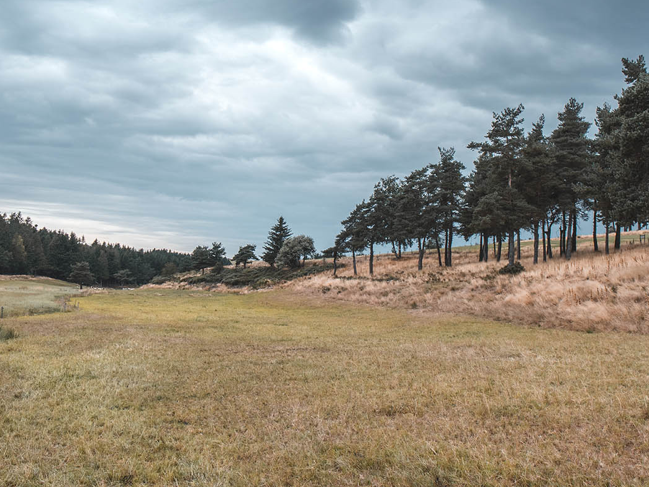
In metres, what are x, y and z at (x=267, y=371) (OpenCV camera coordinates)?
(-1.38, 3.34, 12.89)

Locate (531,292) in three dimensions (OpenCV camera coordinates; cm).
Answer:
(1206, 283, 2603)

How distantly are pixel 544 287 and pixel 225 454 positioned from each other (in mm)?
23932

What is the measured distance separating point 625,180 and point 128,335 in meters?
28.1

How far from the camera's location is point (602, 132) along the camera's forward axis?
3816 centimetres

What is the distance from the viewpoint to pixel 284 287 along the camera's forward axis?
6545 cm

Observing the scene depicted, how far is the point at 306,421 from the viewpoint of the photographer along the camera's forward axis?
860cm

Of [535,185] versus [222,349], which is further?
[535,185]

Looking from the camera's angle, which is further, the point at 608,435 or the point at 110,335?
the point at 110,335

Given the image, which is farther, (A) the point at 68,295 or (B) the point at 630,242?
(B) the point at 630,242

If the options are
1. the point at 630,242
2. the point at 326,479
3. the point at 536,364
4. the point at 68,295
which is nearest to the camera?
the point at 326,479

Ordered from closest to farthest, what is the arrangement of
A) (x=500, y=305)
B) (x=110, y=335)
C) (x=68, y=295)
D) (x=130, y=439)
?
(x=130, y=439) < (x=110, y=335) < (x=500, y=305) < (x=68, y=295)

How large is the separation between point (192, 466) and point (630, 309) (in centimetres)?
1942

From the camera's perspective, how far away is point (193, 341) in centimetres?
1852

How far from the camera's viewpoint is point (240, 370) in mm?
13034

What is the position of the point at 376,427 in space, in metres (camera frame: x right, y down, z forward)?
(0.94, 3.09, 8.10)

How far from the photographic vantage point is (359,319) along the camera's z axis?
89.6 ft

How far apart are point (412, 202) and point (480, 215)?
24707mm

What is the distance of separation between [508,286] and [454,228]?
32.8 metres

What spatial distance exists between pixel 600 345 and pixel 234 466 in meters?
13.1

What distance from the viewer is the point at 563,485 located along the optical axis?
18.6 feet

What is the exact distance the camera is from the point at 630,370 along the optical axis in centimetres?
1066

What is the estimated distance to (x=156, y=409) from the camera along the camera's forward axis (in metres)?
9.62
